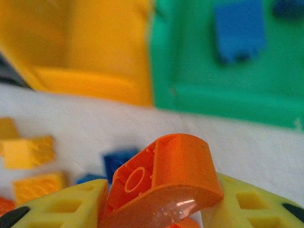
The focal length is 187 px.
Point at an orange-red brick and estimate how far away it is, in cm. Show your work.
Position in the image: (161, 180)
Endpoints: (106, 208), (212, 159)
Apparent size = √((212 − 106)² + (208 − 159)²) = 117 px
Real size ≈ 4.3 cm
Depth = focal length × real size / apparent size = 187 × 4.3 / 117 = 6.9 cm
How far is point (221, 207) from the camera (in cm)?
6.2
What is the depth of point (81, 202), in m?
0.07
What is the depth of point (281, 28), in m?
0.15
